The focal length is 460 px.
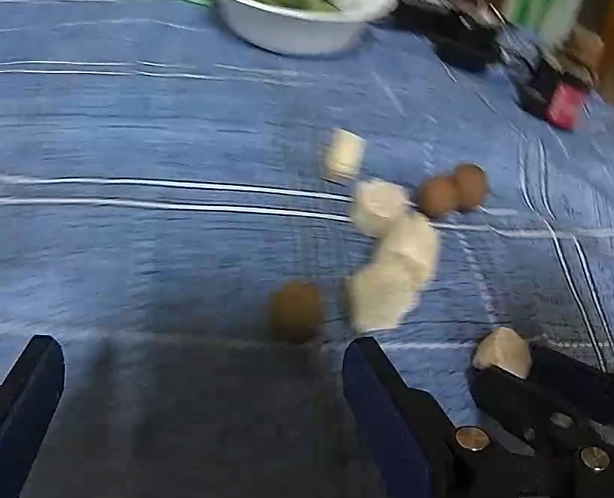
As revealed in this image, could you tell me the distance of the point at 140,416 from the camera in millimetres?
139

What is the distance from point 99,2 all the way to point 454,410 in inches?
16.67

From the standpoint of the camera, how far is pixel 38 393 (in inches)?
3.32

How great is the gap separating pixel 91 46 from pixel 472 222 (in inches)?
11.35

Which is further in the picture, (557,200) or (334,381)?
(557,200)

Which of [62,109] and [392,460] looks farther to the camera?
[62,109]

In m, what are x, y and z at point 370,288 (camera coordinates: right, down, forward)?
(0.025, 0.015, 0.180)

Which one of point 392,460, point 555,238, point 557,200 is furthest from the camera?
point 557,200

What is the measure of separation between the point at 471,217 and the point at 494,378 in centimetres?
10.7

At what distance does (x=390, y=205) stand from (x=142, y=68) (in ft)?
0.634

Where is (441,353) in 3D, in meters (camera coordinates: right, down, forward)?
(0.057, 0.043, 0.185)

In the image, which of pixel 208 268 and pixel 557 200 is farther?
pixel 557 200

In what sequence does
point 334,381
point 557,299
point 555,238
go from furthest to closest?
point 555,238 → point 557,299 → point 334,381

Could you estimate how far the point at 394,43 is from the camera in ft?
1.300

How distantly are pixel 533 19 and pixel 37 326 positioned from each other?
0.974m

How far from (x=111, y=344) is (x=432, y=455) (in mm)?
120

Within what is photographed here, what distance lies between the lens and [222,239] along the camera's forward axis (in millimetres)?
197

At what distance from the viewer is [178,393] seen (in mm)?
148

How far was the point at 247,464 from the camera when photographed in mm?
138

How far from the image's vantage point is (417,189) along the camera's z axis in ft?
0.812

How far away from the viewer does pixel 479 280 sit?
8.51 inches

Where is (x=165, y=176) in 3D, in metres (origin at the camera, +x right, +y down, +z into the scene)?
(-0.068, -0.035, 0.215)

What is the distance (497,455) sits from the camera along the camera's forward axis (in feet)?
0.254
